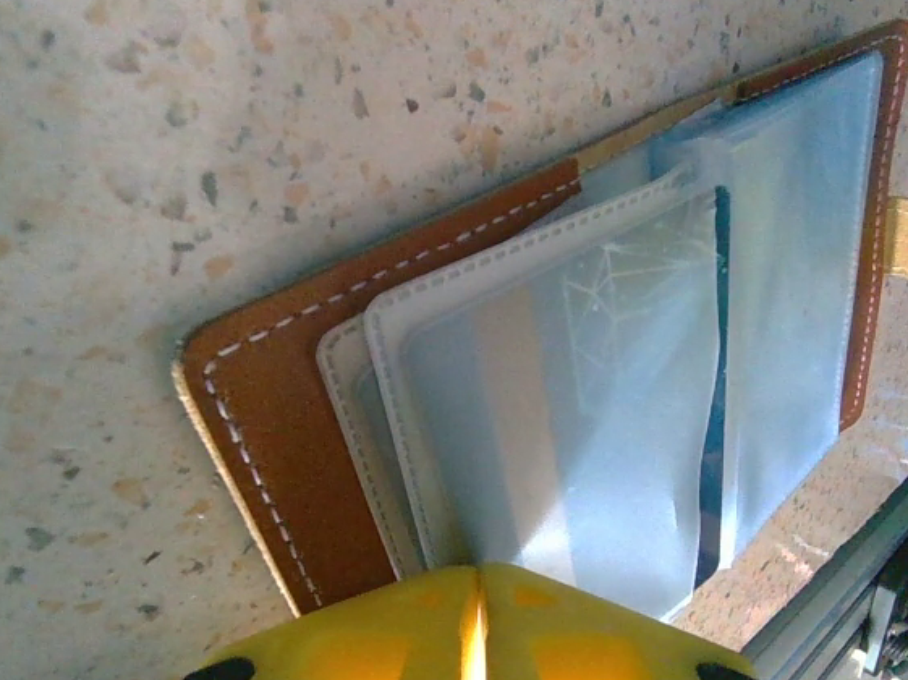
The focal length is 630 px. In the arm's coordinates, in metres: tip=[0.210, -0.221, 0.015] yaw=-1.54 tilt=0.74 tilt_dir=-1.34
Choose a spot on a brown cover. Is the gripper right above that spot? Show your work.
Brown cover: at (246, 373)
Going straight down, the gripper lands at: (439, 569)
Error right in the picture: about -0.029 m
Error up in the picture: about 0.041 m
Picture right, in the arm's axes = (cos(yaw), sin(yaw)) = (cos(-1.54), sin(-1.54)) = (0.031, -1.000)
Picture up, in the arm's axes = (-sin(yaw), cos(yaw)) = (1.000, 0.031)
Move = error right * picture right + error up * picture up = -0.029 * (0.031, -1.000) + 0.041 * (1.000, 0.031) = (0.040, 0.030) m
Target = tip + move = (0.210, -0.221) + (0.040, 0.030) = (0.250, -0.191) m
Distance to move = sqrt(0.040^2 + 0.030^2) = 0.050 m
Lined up (within 0.02 m)? 0.050 >= 0.02, so no
